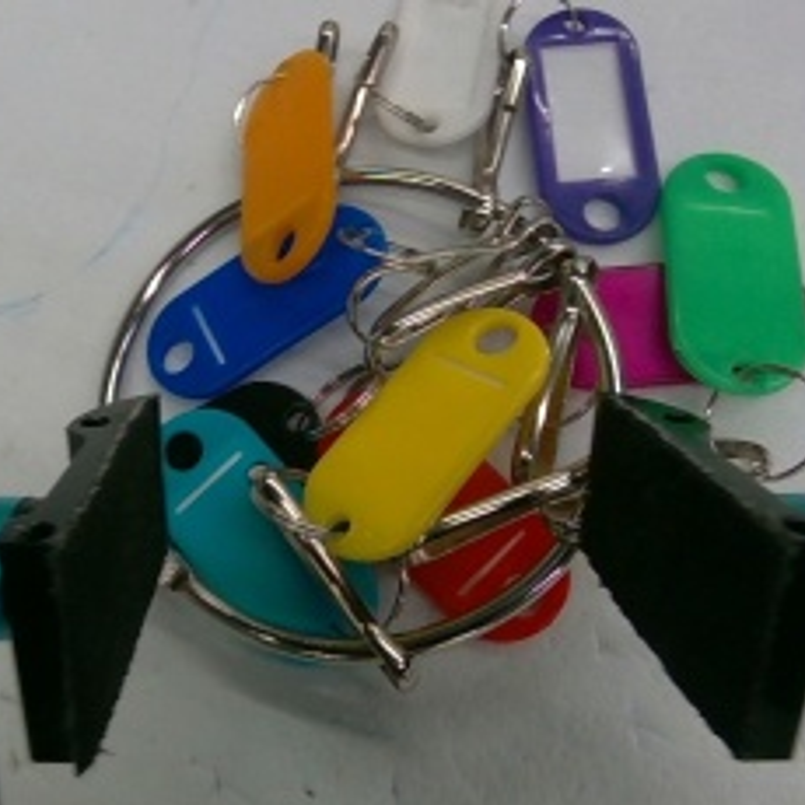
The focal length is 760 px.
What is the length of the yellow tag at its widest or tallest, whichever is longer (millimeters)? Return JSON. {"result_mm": 46}
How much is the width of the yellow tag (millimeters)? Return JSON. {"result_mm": 19}
